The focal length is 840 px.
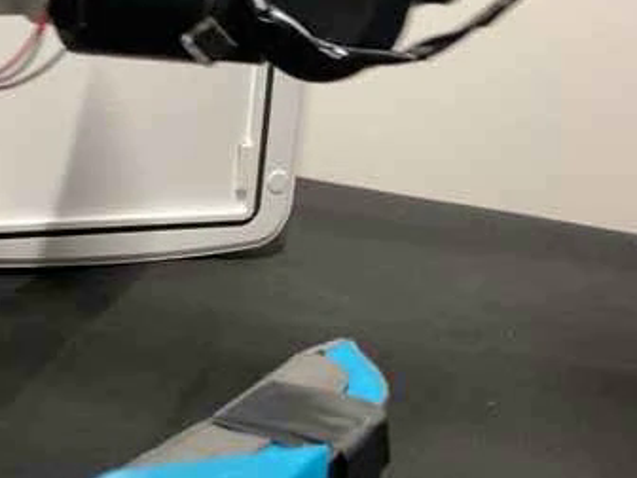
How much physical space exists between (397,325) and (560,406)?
114 millimetres

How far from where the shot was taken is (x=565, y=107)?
768 millimetres

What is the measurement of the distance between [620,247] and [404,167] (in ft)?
0.65

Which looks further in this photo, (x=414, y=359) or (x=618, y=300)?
(x=618, y=300)

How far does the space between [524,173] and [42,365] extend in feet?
1.61

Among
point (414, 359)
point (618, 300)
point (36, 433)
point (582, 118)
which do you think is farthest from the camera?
point (582, 118)

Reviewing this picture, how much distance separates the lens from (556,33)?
2.467 feet

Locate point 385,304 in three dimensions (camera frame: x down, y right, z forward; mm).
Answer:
(45, 46, 590)

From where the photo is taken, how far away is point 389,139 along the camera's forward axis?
807 millimetres

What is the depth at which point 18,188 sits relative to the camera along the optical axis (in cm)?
54.7

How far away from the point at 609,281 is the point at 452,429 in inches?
11.12

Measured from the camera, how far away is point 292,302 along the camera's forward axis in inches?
22.61

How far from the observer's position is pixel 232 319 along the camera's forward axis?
0.54 meters

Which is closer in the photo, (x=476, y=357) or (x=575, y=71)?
(x=476, y=357)

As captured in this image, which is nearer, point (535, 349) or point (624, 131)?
point (535, 349)

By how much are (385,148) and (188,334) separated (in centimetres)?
36.0

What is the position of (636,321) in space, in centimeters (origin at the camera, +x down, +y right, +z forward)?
(5.8, 21.6, 61.5)

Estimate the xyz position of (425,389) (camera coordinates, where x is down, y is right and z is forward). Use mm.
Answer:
(86, 60, 487)

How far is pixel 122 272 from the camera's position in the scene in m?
0.58

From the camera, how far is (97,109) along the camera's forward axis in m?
0.55

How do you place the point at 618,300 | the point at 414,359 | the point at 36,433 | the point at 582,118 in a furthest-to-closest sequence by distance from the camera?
the point at 582,118 > the point at 618,300 > the point at 414,359 > the point at 36,433

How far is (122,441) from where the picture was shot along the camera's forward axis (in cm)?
39.9

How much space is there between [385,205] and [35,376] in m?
0.42
